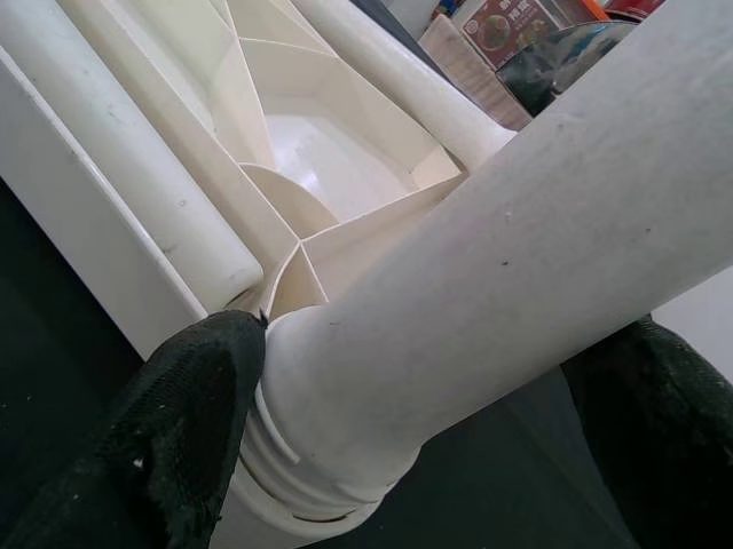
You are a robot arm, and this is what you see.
Estimate depth: the surface at (234,114). Reply in plain English.
8.2 in or so.
What depth would a depth sensor at the camera report for the surface at (368,170)? Reply in plain English.
12.6 in from the camera.
Please report the distance between the lens and the surface at (607,84). Reply in plain English.
2.4 in from the camera.
Give me the depth of the surface at (288,437). Reply in plain English.
Depth: 3.6 in.
How far away does the surface at (326,472) sit from the point where this was shot? Reply in plain English.
3.6 in, roughly.
how far away is the surface at (633,235) from the camera in this shot
Reply in plain English.
2.4 in, roughly.
What's the 3D distance the surface at (288,437) to the surface at (607,84)? Reply in plain English.
Somewhere around 3.2 in.
Is the surface at (30,235) at less than 2 in from the camera?
no
